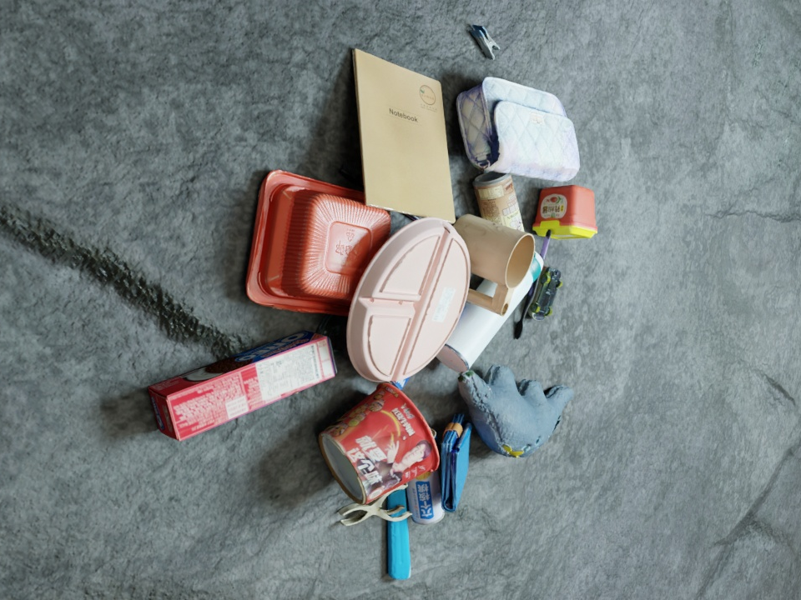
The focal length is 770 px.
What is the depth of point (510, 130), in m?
1.081
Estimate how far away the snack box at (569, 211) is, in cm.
123.7
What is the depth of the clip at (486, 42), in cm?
110.1
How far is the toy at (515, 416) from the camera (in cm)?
120.4
